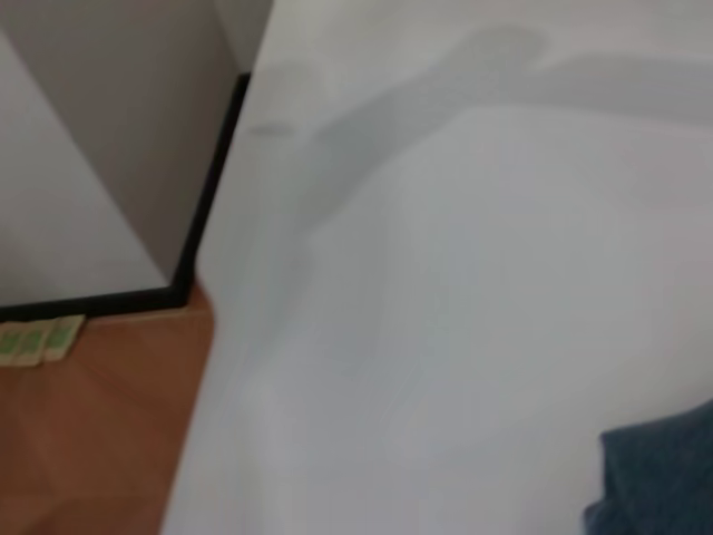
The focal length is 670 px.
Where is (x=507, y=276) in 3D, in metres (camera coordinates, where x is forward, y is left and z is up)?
(0.333, -0.071, -0.004)

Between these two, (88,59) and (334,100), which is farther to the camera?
(88,59)

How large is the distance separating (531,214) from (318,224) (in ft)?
0.392

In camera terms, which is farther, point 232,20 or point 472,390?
point 232,20

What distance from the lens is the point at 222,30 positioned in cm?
162.8

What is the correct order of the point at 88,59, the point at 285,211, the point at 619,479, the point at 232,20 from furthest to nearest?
1. the point at 232,20
2. the point at 88,59
3. the point at 285,211
4. the point at 619,479

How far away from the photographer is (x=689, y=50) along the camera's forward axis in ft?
1.378

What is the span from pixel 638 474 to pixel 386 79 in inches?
12.44

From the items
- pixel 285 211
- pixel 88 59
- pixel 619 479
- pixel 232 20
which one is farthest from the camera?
pixel 232 20

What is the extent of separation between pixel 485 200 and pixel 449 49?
6.31 inches

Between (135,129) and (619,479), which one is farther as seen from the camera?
(135,129)

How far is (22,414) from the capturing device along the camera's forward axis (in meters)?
1.295

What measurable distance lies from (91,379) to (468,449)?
1185 mm

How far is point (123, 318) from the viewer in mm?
1400

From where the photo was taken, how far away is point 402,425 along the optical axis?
0.961 ft

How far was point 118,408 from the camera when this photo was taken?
125.1cm

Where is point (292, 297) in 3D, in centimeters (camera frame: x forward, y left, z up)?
(35.6, 3.8, -1.5)

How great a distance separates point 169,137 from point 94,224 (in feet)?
0.814

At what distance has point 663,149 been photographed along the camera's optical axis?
14.50 inches

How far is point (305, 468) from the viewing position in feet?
0.950

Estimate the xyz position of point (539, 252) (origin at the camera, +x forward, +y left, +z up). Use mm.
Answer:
(339, -88, 8)

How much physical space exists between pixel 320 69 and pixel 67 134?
2.270 ft

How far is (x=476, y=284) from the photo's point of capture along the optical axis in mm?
334
